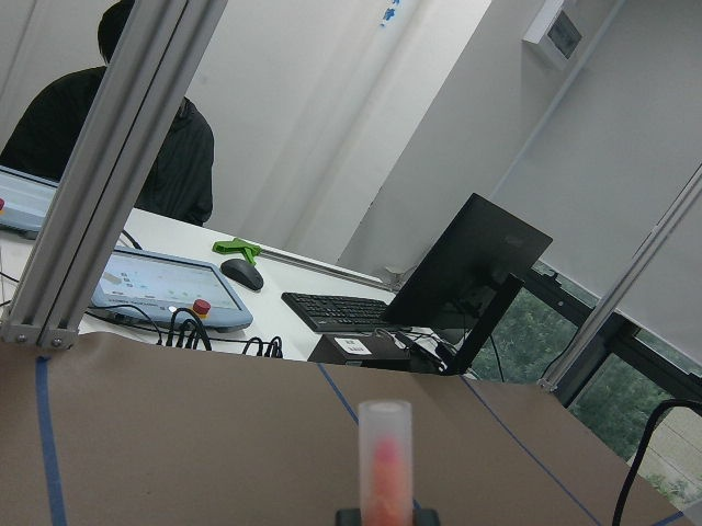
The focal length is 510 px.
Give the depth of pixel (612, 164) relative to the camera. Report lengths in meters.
Maybe 2.422 m.
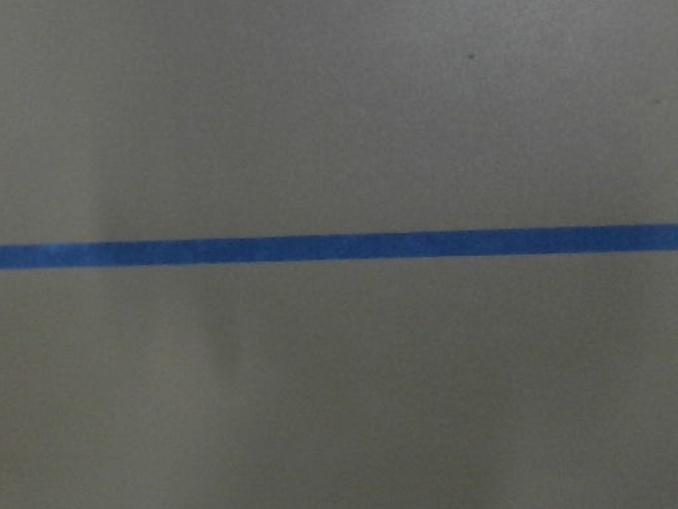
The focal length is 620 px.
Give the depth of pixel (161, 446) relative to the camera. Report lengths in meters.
Maybe 0.232 m.
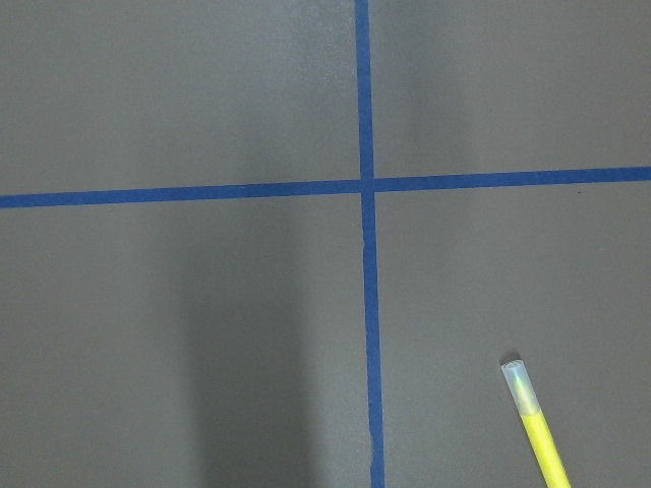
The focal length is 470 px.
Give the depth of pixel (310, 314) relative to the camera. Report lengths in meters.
Maybe 0.352 m.
